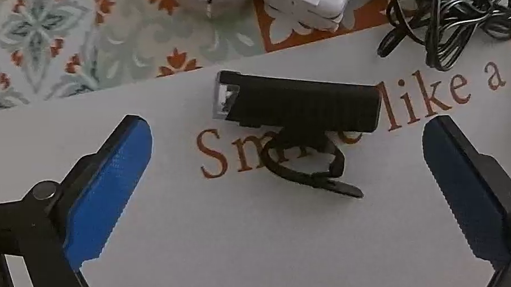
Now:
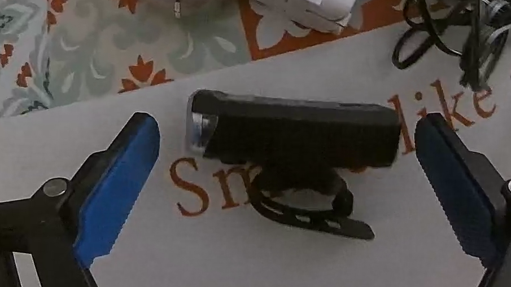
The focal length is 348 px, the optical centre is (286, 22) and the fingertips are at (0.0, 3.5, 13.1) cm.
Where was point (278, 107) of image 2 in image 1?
[285, 79]
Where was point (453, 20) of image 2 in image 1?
[428, 19]
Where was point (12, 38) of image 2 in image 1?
[63, 34]
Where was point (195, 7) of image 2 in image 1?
[222, 9]
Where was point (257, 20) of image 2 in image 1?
[270, 21]
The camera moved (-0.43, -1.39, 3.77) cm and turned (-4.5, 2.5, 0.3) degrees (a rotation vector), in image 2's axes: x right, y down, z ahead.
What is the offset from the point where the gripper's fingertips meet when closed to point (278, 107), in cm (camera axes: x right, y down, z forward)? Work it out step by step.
Same point in image 1: (285, 79)
Lens distortion: small
Without the rotation = (285, 79) rotated by (4.5, -2.5, -0.3) degrees = (270, 51)
Shift in y = 51 - 107 = -56 px
Pixels from centre = 51 - 22 = 29 px
Depth = (focal length · move down - pixels from centre · move ahead) / shift = (348 · (-1.39) - 29 · 3.77) / (-56) = (-483.72 - 109.33) / (-56) = -593.05 / (-56) = 10.6 cm
Right of the camera = (x - centre x) · depth / focal length = (278 - 286) · 10.6 / 348 = -0.2 cm
Down from the camera = (y - centre y) · depth / focal length = (107 - 22) · 10.6 / 348 = 2.6 cm
Offset = (right, down, depth) - fingertips = (-0.2, 2.6, 10.6) - (0.0, 3.5, 13.1) = (-0.2, -0.9, -2.5) cm
Between the fingers? maybe
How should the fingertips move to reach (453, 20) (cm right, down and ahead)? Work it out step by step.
Same point in image 1: (428, 19)
Lens distortion: too large to triangulate
Estimated depth ≈ 13.4 cm
Right of the camera ≈ 7.0 cm
Down from the camera ≈ -0.1 cm
Offset = (right, down, depth) - fingertips = (7.0, -0.1, 13.4) - (0.0, 3.5, 13.1) = (7.0, -3.6, 0.3) cm
Between the fingers? no
